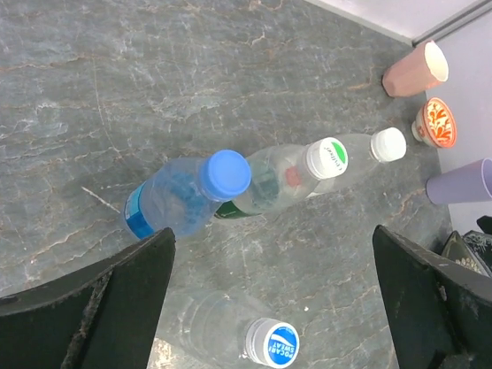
Q: Which direction on screen, down or up, brings the blue cap near (226, 173) to the white-and-blue cap near (272, 342)?
A: Down
Q: Say whether the white-and-green cap near (326, 158) appears up or down from the white-and-blue cap near (272, 342) in the image.
A: Up
Q: Would 0.04 m of travel straight ahead put the fingertips short of the blue cap near (226, 173)?
A: Yep
Q: Hey, the gripper's getting a bit close to the blue cap near (226, 173) — which way should it scoot sideways to back off?
A: Right
Q: Which way — left or right — should the gripper slide to avoid the white-and-green cap near (326, 158)?
A: Left
